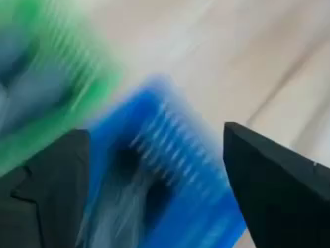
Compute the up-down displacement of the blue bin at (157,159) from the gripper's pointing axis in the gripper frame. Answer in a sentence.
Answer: In the wrist camera image, the vertical offset of the blue bin at (157,159) from the gripper's pointing line is 0.073 metres down.
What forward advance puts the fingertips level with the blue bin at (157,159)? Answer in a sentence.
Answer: In the pointing direction, the distance still to close between the jaws and the blue bin at (157,159) is 0.093 metres.
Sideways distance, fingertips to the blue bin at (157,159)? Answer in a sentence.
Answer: Centering the tool tip on the blue bin at (157,159) calls for a sideways translation of 0.012 metres to the right.
